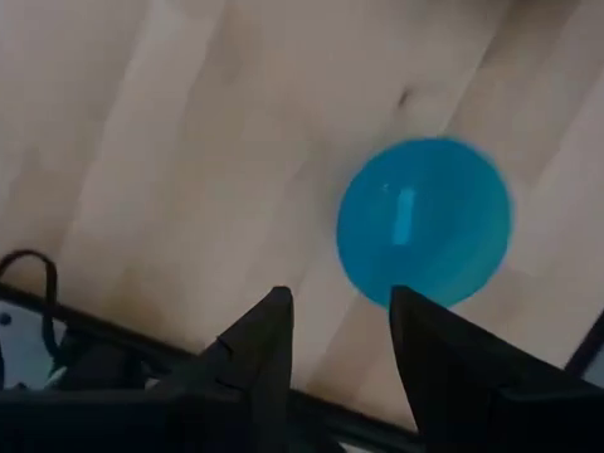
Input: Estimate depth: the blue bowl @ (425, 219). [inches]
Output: 11.9 in.
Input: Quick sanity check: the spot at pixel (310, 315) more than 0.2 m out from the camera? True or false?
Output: true
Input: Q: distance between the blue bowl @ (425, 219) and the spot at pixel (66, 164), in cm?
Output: 25.9 cm
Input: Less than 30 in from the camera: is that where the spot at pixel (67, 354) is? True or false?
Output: true
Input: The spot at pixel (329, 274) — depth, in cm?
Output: 32.1 cm.
